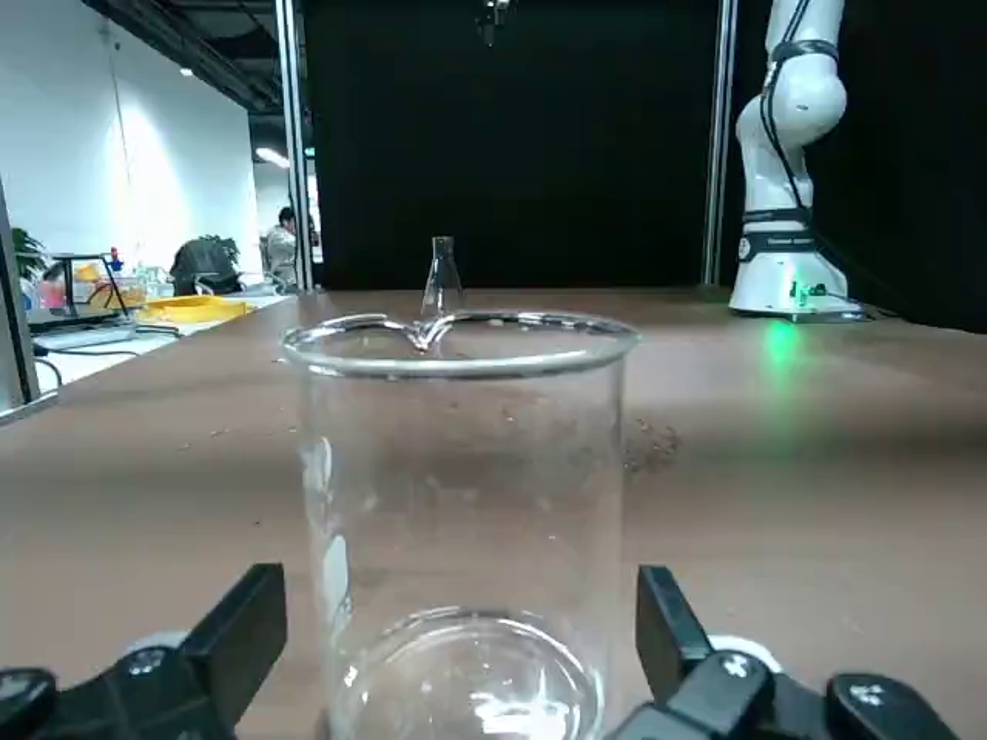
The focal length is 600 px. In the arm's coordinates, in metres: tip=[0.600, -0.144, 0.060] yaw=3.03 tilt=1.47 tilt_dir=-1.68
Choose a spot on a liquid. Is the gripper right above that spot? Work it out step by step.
Liquid: pixel (457, 674)
Spot straight below the gripper: (470, 686)
Error right in the image ≈ -0.004 m
Error up in the image ≈ 0.004 m
Image right, in the arm's axes = (cos(yaw), sin(yaw)) = (cos(3.03), sin(3.03)) = (-0.994, 0.111)
Image up, in the arm's axes = (-sin(yaw), cos(yaw)) = (-0.111, -0.994)
Move = error right × image right + error up × image up = -0.004 × (-0.994, 0.111) + 0.004 × (-0.111, -0.994) = (0.004, -0.004) m
Target = tip + move = (0.600, -0.144) + (0.004, -0.004) = (0.604, -0.148) m
Distance to move = √(0.004² + (-0.004)²) = 0.006 m
Lined up (within 0.02 m)? 0.006 < 0.02, so yes
